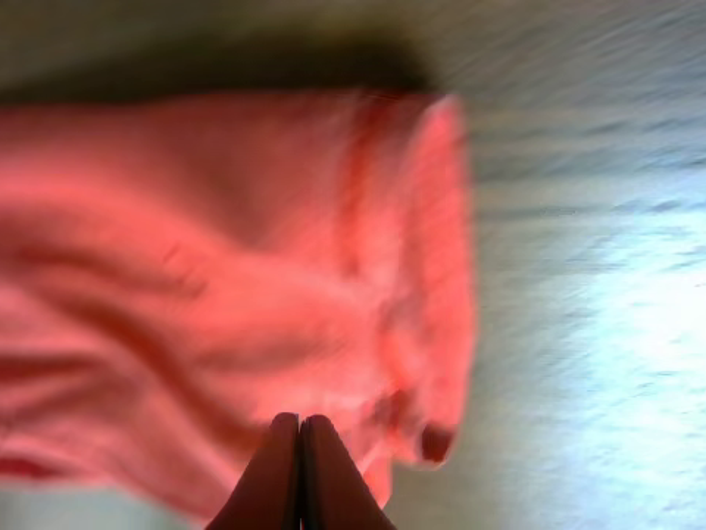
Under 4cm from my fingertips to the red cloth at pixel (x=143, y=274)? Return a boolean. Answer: False
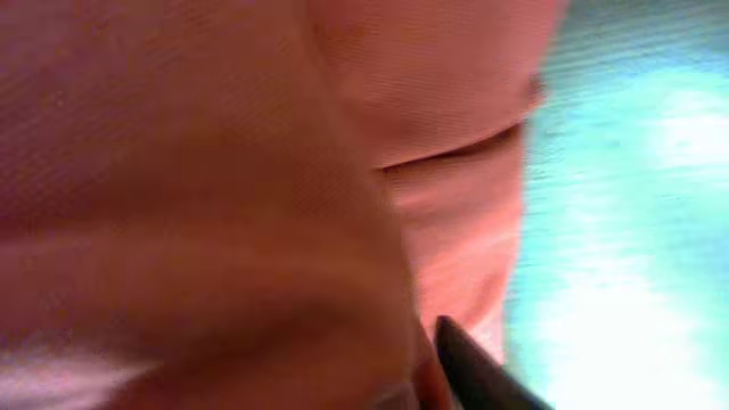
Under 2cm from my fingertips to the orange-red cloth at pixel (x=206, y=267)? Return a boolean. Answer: False
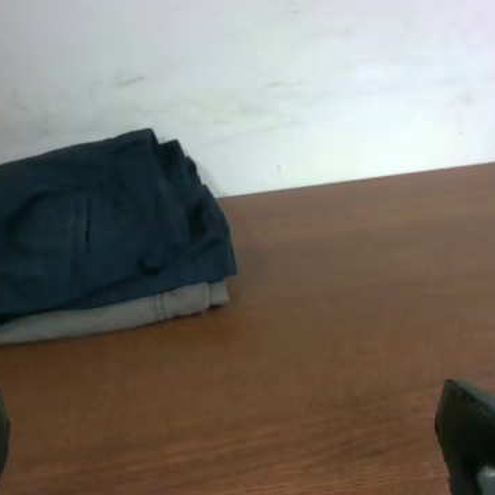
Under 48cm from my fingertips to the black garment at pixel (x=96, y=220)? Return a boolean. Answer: True
